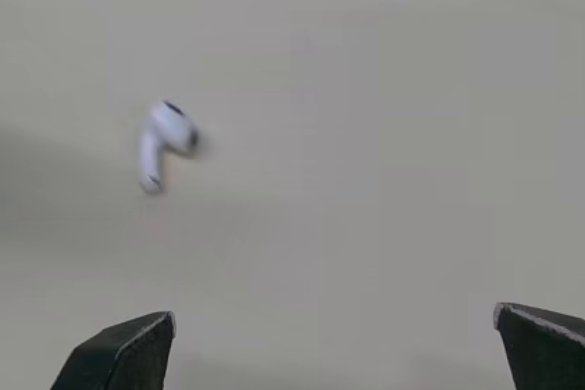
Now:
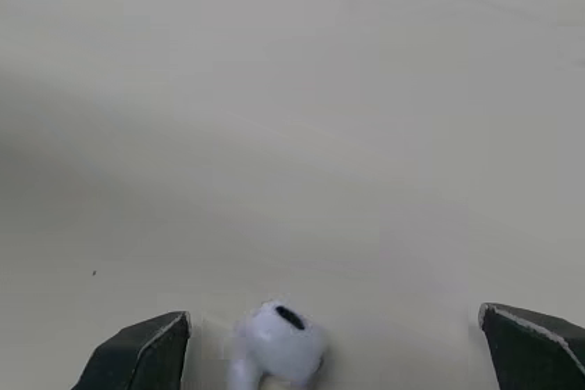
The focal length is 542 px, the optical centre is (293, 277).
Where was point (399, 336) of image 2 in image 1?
[212, 147]
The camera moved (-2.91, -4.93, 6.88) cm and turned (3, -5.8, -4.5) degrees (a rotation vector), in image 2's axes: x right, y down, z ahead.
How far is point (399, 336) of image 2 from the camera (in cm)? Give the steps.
In image 1: (212, 147)
Lens distortion: small
With the camera's turn undone = (212, 147) rotated by (-3, 5.8, 4.5) degrees = (277, 174)
Disparity in y = 174 - 336 = -162 px
Pixels from centre = 174 - 277 = -103 px
Depth = (focal length * move down - pixels from centre * move ahead) / disparity = (542 * (-4.93) - (-103) * 6.88) / (-162) = (-2672.06 - (-708.64)) / (-162) = -1963.42 / (-162) = 12.1 cm
